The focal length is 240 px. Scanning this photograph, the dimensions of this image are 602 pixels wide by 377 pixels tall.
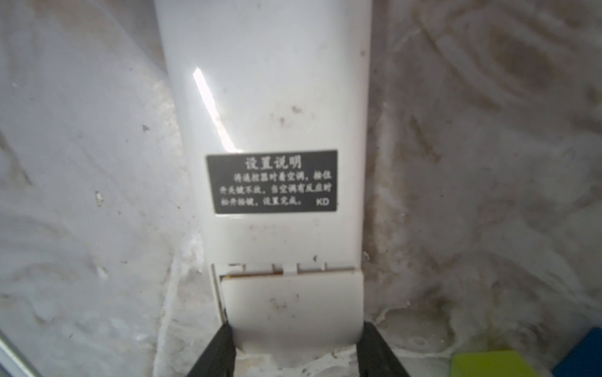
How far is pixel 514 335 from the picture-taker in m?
0.110

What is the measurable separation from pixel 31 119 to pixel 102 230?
4.3 centimetres

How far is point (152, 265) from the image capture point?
0.100 meters

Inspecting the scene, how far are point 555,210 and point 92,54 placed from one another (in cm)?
17.2

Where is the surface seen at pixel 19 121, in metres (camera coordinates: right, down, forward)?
(-0.099, -0.022, 0.084)

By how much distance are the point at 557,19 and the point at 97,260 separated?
18.1cm

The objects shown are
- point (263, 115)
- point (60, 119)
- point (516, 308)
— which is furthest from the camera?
point (516, 308)

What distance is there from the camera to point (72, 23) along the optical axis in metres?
0.077

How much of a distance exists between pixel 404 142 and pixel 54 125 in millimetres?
123

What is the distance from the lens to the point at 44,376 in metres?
0.116

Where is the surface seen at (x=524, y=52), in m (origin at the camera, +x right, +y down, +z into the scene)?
(0.071, -0.040, 0.080)

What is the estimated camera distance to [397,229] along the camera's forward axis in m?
0.096

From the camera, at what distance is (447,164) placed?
90mm

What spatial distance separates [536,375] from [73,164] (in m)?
0.199

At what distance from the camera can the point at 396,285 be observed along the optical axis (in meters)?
0.103

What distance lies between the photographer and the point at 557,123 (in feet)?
0.283

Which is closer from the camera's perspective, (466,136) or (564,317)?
(466,136)

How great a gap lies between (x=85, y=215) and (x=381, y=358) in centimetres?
11.7

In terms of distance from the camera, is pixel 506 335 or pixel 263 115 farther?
pixel 506 335

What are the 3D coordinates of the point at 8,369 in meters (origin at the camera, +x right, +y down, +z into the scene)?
(-0.144, 0.083, 0.115)

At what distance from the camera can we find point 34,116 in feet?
0.275

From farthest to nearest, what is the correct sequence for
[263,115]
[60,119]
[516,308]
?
[516,308] → [60,119] → [263,115]

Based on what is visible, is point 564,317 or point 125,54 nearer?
point 125,54
